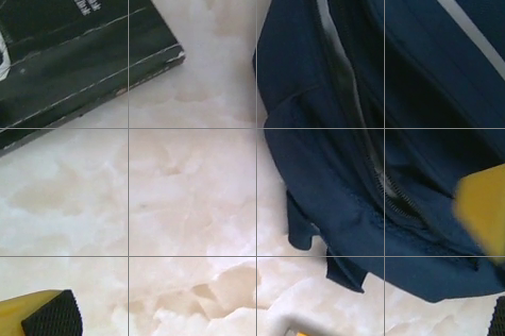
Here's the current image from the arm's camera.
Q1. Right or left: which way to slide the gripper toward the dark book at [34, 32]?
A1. left

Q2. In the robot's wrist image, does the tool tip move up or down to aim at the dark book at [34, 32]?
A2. up

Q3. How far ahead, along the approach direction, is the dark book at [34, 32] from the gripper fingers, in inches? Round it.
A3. 6 in

